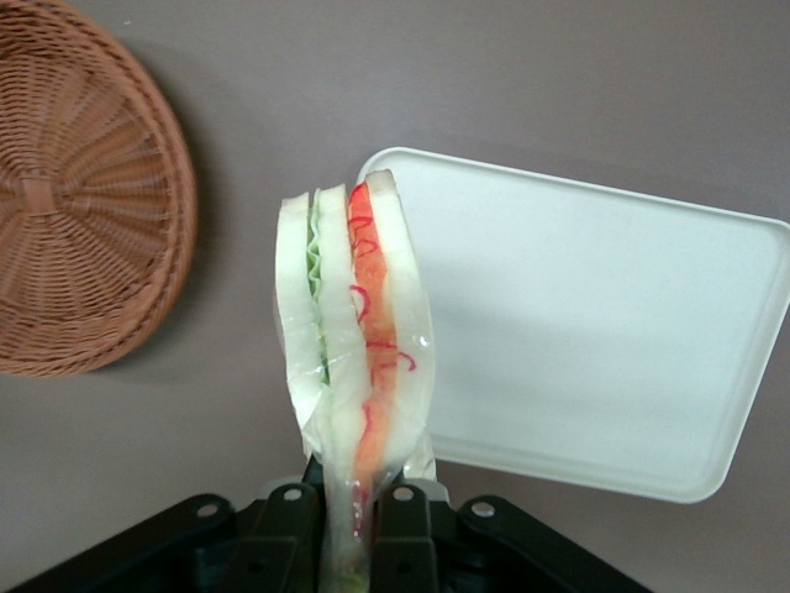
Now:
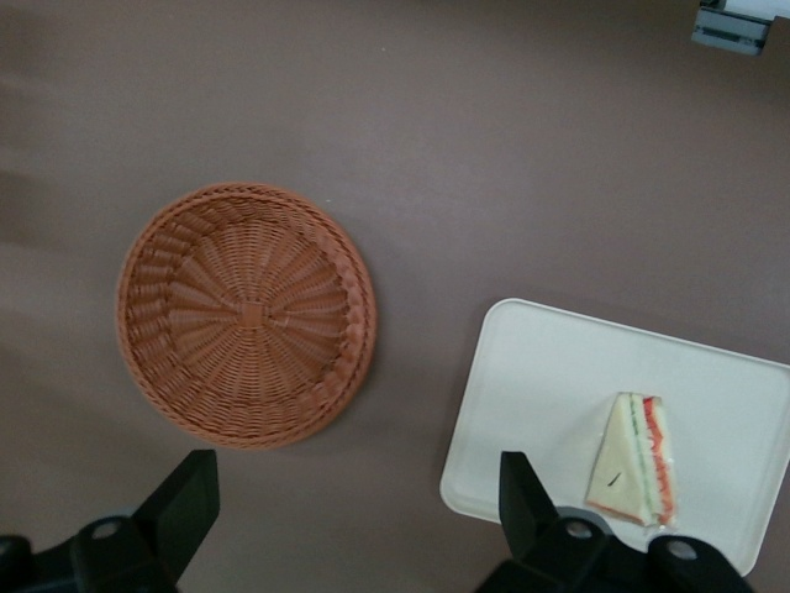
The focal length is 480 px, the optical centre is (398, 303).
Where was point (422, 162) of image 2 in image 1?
out of view
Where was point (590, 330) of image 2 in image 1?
[508, 187]
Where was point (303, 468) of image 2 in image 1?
[148, 398]
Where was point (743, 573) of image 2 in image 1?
[710, 489]
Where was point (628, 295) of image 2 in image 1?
[559, 134]
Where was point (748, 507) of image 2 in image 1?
[719, 409]
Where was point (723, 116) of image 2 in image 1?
out of view
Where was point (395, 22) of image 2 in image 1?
out of view
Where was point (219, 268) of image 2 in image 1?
out of view
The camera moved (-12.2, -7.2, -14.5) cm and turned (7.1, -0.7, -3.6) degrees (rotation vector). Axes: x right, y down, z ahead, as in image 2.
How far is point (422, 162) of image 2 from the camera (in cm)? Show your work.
Match in image 1: out of view, so can't triangulate
Depth ~ 55.2 cm
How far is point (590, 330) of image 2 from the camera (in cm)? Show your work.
Match in image 1: (508, 187)
Lens distortion: small
Without the rotation = (508, 187) rotated by (-7.1, 0.7, 3.6) degrees = (517, 255)
Disparity in y = 255 - 330 = -75 px
Pixels from centre = 255 - 303 = -48 px
Depth = (focal length * move down - pixels from centre * move ahead) / disparity = (480 * (-7.2) - (-48) * (-14.5)) / (-75) = (-3456 - 696) / (-75) = -4152 / (-75) = 55.4 cm
